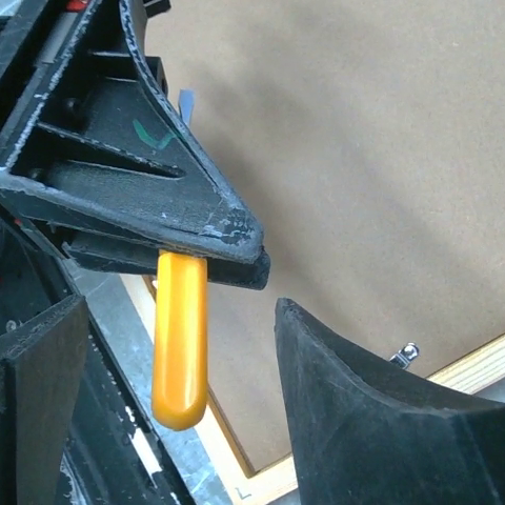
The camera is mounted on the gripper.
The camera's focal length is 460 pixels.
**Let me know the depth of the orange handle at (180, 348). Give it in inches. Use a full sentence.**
The camera is separated from the orange handle at (180, 348) by 4.9in.

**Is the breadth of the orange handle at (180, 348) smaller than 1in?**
Yes.

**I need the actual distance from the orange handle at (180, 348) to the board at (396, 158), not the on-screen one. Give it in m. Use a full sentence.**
The orange handle at (180, 348) and the board at (396, 158) are 0.190m apart.

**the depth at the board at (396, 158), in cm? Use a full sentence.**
Looking through the camera, the board at (396, 158) is about 25.4cm away.

